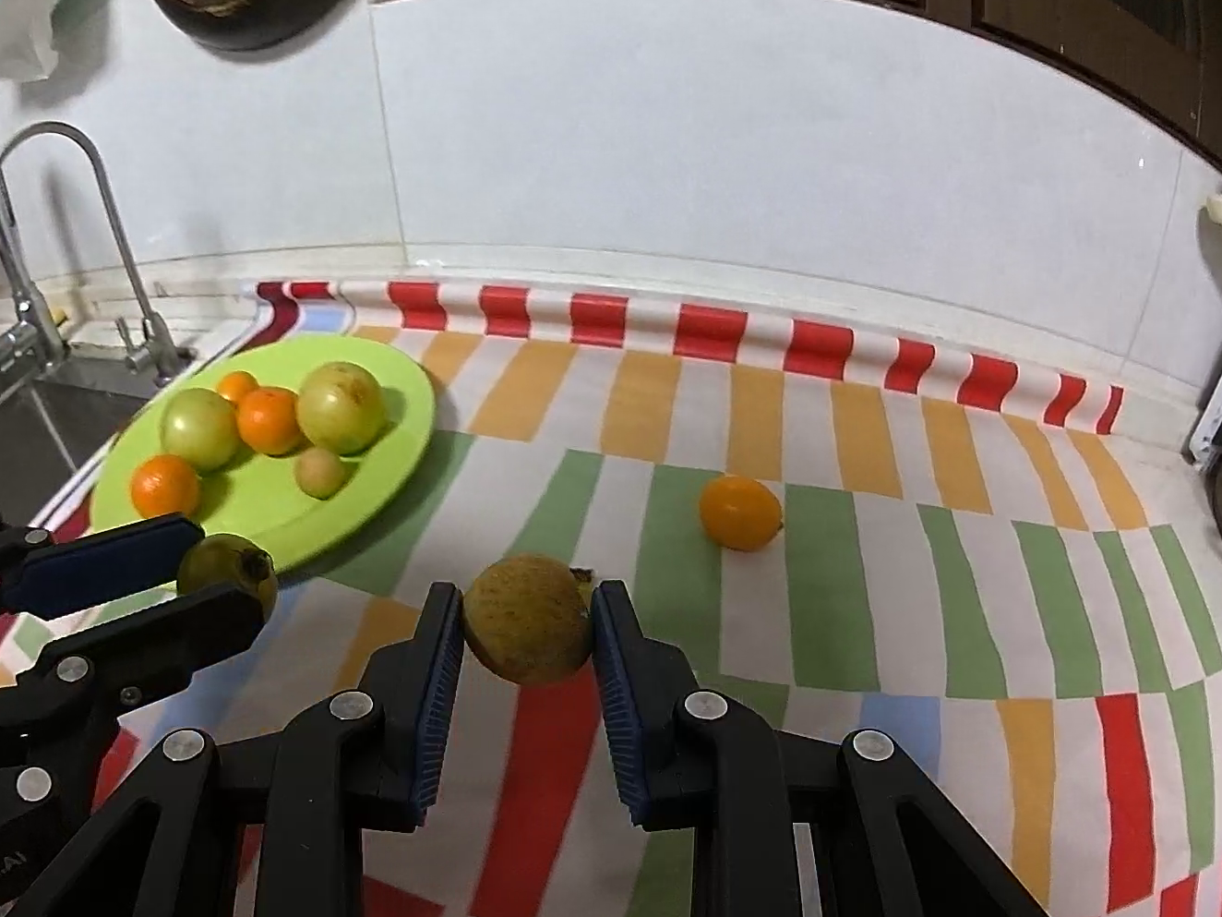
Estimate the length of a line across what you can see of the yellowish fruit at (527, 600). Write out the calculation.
Physical size ≈ 2.8 cm
Opposite edges: (524, 686), (530, 553)
Size in the image = √((530 − 524)² + (686 − 553)²) = 133 px
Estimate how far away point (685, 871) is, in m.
0.141
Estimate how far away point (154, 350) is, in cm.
41.7
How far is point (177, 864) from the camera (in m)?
0.042
